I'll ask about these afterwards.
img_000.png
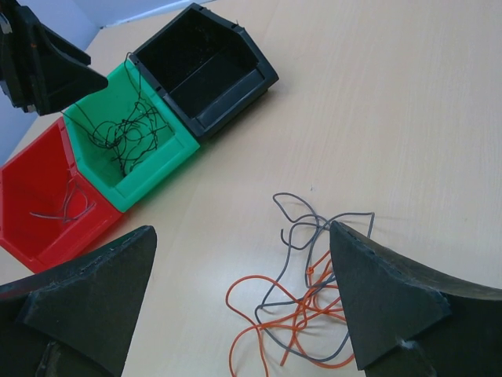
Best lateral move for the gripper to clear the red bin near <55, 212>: right.
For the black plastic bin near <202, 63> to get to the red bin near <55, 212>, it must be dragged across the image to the left.
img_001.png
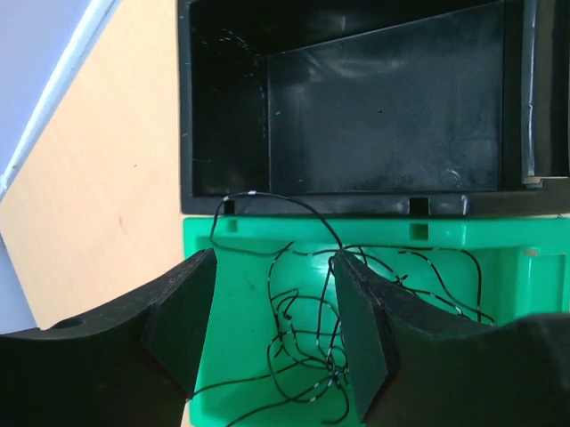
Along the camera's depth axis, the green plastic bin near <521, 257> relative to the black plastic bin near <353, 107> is closer.
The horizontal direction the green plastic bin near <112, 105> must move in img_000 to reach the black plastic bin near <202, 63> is right.
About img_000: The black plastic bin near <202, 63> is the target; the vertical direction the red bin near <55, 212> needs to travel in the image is up.
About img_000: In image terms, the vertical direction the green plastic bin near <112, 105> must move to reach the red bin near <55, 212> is down.
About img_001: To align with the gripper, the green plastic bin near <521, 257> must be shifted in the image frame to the left.
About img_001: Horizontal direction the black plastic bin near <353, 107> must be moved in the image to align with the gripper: left.
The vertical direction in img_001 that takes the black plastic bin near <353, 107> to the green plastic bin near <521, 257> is down.
